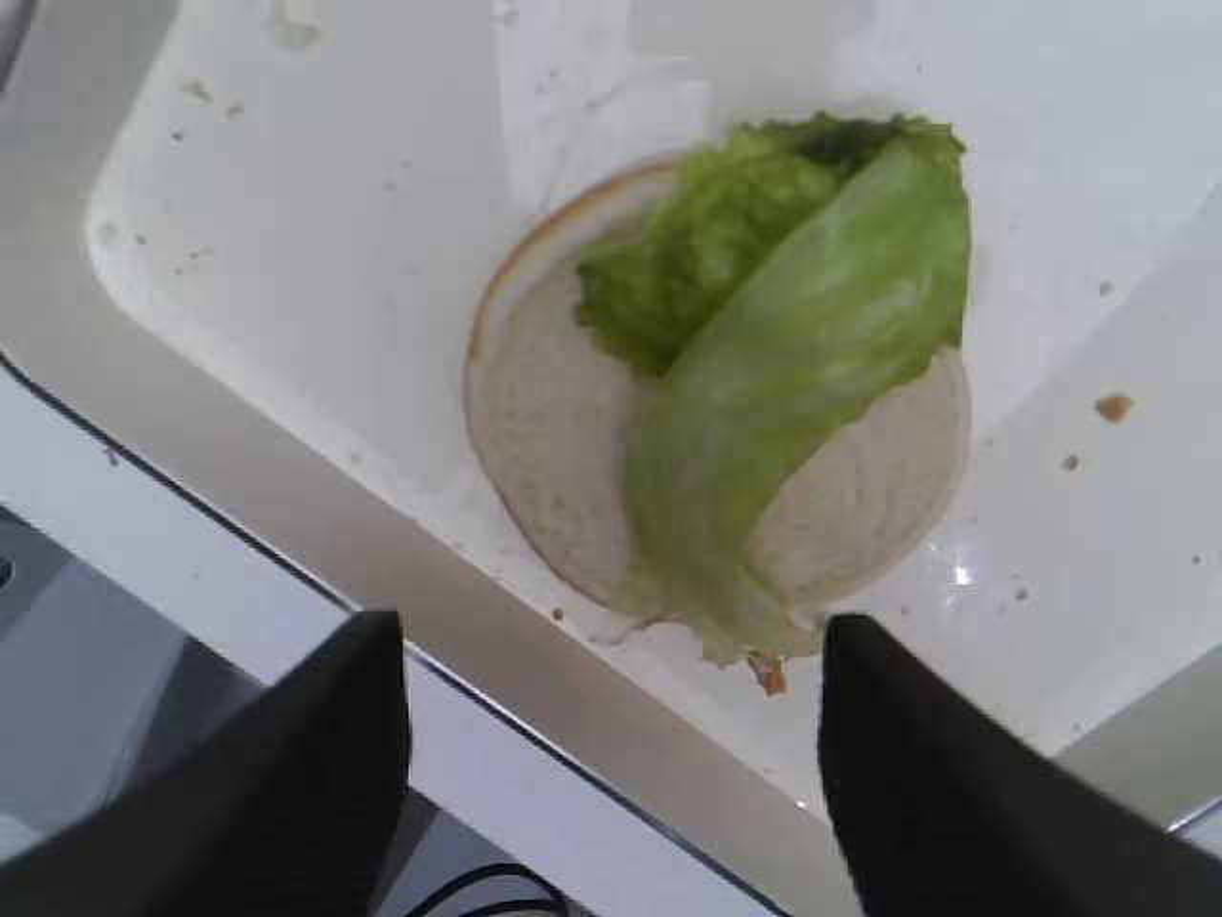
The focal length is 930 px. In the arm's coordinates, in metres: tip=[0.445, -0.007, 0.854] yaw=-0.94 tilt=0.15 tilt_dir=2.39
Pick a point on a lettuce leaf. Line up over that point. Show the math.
Lettuce leaf: pixel (850, 300)
Where the gripper would land: (658, 497)
Offset right in the image ≈ 0.029 m
Offset up in the image ≈ 0.040 m
Image right, in the arm's axes = (cos(yaw), sin(yaw)) = (cos(-0.94), sin(-0.94)) = (0.590, -0.808)
Image up, in the arm's axes = (-sin(yaw), cos(yaw)) = (0.808, 0.590)
Move = offset right × image right + offset up × image up = 0.029 × (0.590, -0.808) + 0.040 × (0.808, 0.590) = (0.049, 0.000) m
Goal = tip + move = (0.445, -0.007) + (0.049, 0.000) = (0.494, -0.007) m
Distance to move = √(0.049² + 0.000²) = 0.049 m
Already lined up (within 0.02 m)? 0.049 ≥ 0.02, so no
